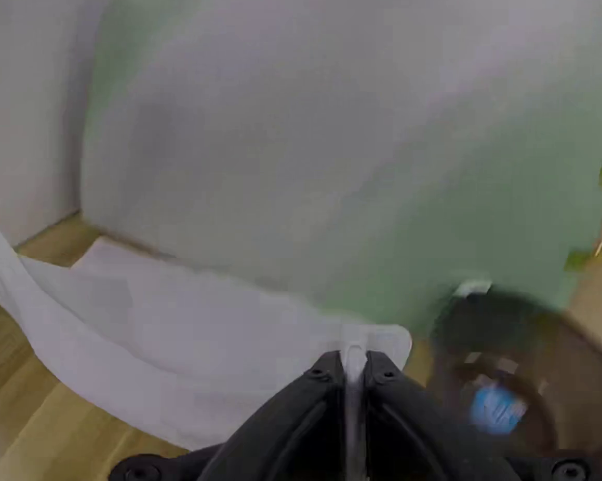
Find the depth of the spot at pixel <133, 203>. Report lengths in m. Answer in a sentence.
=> Looking through the camera, the spot at pixel <133, 203> is about 0.591 metres away.
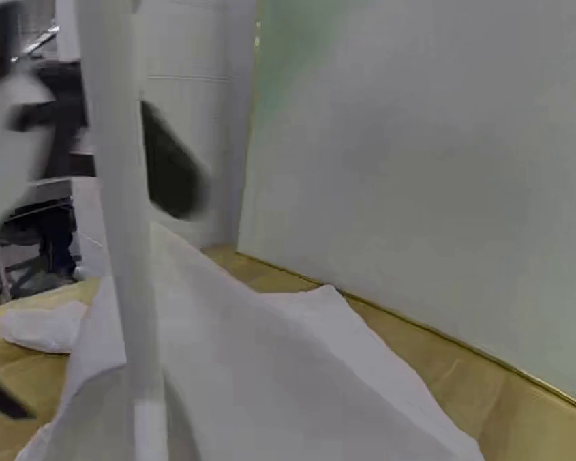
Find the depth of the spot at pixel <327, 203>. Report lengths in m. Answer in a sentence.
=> Looking through the camera, the spot at pixel <327, 203> is about 0.663 metres away.
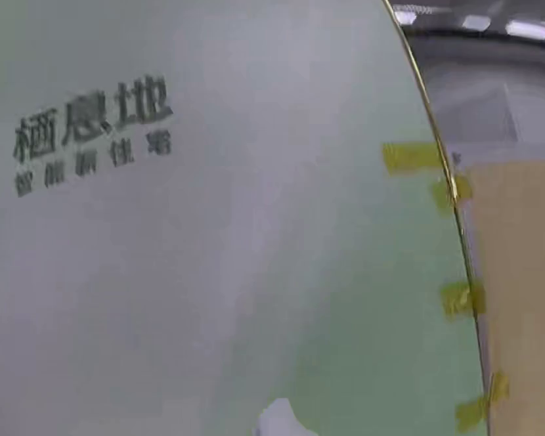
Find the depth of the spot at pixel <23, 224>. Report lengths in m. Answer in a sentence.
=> Looking through the camera, the spot at pixel <23, 224> is about 0.560 metres away.
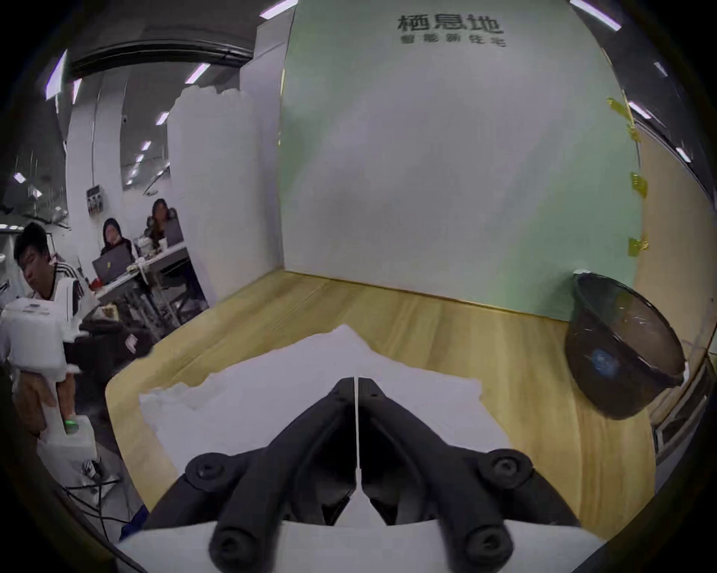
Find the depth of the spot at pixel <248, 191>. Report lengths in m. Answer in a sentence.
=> Looking through the camera, the spot at pixel <248, 191> is about 0.590 metres away.
